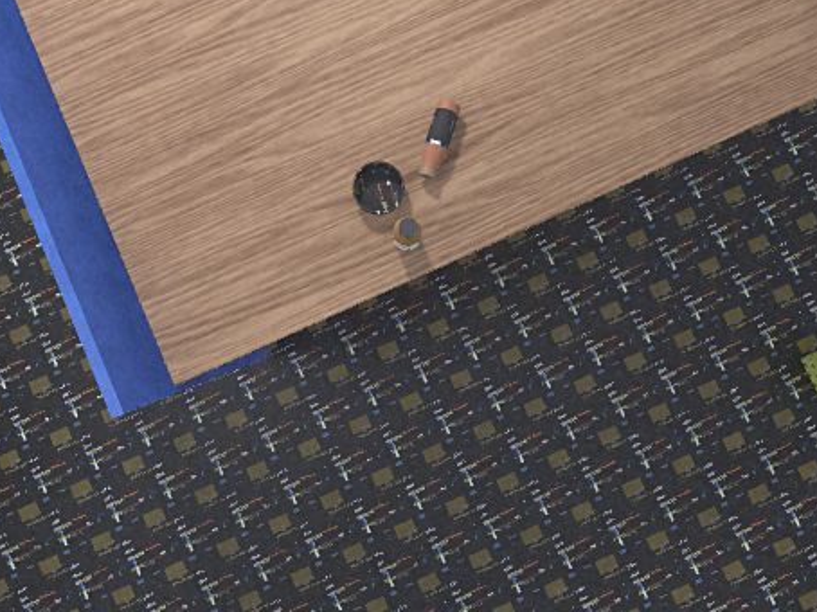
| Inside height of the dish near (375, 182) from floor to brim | 27 millimetres |
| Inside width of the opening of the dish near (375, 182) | 84 millimetres |
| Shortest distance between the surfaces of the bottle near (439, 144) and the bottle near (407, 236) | 89 millimetres |
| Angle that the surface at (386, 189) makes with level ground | 0° |
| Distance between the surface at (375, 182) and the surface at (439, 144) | 131 millimetres |
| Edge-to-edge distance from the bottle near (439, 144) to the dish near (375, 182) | 29 millimetres |
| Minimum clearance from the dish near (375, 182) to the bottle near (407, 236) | 31 millimetres |
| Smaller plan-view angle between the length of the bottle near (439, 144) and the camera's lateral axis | 72° |
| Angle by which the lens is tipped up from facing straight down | 1° |
